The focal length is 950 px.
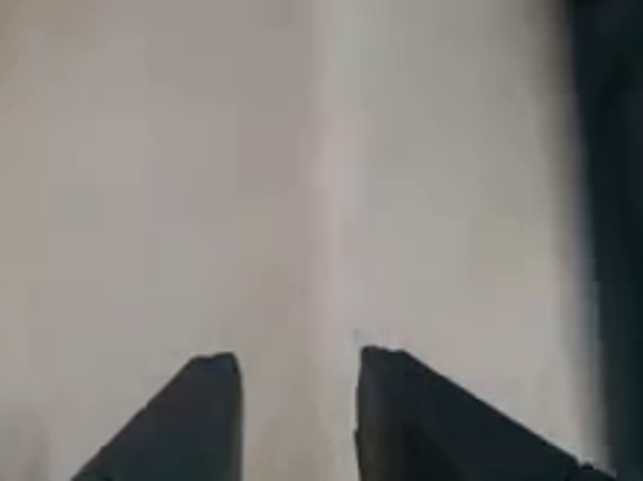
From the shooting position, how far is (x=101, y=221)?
16.0 centimetres

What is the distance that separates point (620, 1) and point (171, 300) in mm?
99

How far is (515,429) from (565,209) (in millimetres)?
90

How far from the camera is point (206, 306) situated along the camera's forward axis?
15.8 centimetres

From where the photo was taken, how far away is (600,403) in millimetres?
161

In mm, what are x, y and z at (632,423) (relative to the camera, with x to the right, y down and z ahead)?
(49, 29, 161)

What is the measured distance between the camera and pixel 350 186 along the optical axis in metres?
0.167

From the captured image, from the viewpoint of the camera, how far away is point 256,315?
15.8cm

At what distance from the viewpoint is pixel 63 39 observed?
0.168 meters

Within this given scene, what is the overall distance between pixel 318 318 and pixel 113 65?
58 mm

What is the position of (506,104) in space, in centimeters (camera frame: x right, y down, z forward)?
(3.2, -2.4, 17.4)

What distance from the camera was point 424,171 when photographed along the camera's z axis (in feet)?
0.554

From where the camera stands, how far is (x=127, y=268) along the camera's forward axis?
15.8 centimetres

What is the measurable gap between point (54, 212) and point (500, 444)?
101mm

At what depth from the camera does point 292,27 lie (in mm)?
174

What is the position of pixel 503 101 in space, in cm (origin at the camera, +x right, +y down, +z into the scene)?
(3.2, -2.5, 17.4)

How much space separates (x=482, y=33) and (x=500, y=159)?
0.97 inches

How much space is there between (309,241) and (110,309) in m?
0.036
